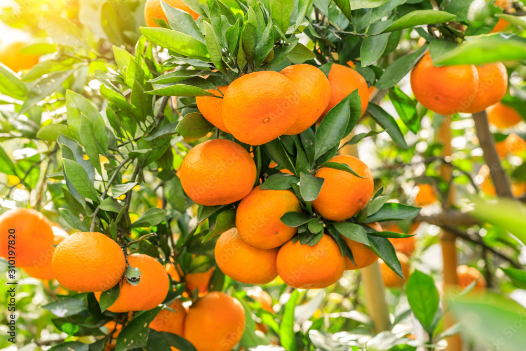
**In this picture, how far from the camera is the green leaf at column 420, row 19 (cm)? No need to be exact. Just the number.**
52

**How wide should I open the fingers to get around the orange fruit at column 218, row 172 (cm)? No need to be exact. Just the number.**
7

**what is distance of the ripe orange at column 260, row 107 to the camera
[cm] No need to be exact. Just the number.**
45

**Please work out how wide the ripe orange at column 260, row 107 is. [cm] No need to be exact. Just the number.**
7

